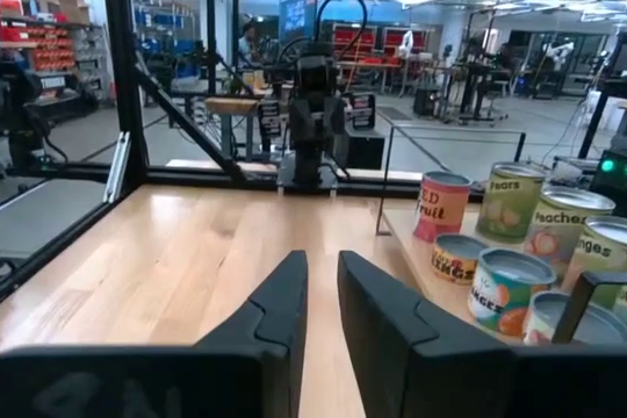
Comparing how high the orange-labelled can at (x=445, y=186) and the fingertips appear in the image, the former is higher.
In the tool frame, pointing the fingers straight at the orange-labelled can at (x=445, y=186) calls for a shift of 18.7cm to the right and 8.6cm down.
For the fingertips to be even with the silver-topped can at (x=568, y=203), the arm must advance 27.7cm.
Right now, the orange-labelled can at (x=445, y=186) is 41.8cm from the gripper tips.
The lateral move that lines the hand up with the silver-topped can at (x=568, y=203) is 28.5cm to the right.
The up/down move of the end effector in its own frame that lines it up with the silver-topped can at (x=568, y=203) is 7.8cm down.
